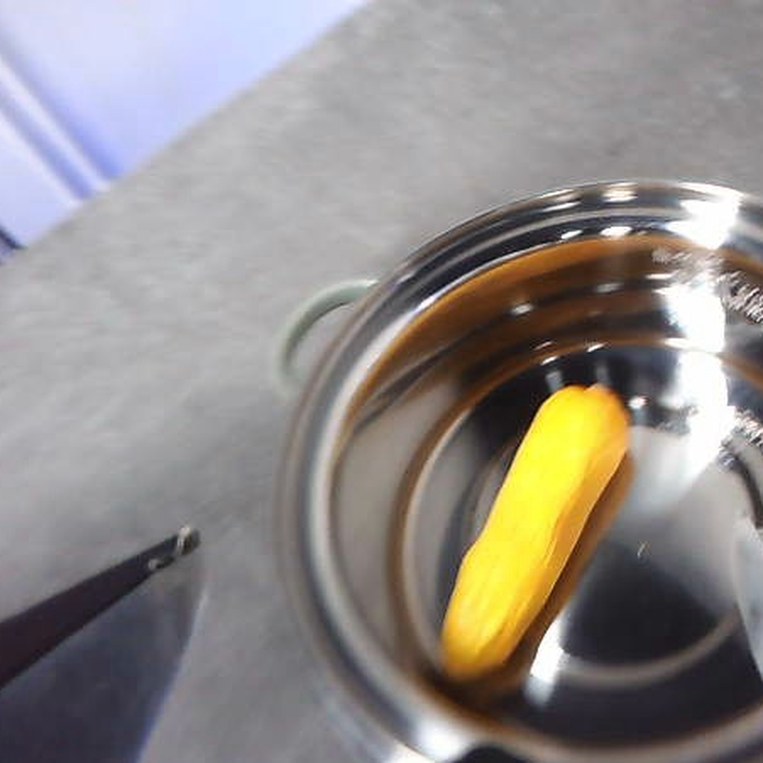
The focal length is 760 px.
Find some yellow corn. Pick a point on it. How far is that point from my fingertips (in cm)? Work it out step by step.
Where the fingertips would meet: pixel (474, 550), depth ~ 13.4 cm
Yellow corn: pixel (532, 526), depth ~ 30.6 cm
Forward = object depth - fingertip depth = 30.6 - 13.4 = 17.2 cm
Right of the fingertips ~ 2.3 cm
Down from the fingertips ~ 2.4 cm
Straight-line distance = sqrt(forward**2 + right**2 + down**2) = sqrt(17.2**2 + 2.3**2 + 2.4**2) = 17.5 cm
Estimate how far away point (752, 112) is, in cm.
50.5
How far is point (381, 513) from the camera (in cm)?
32.0
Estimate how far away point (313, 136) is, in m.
0.61
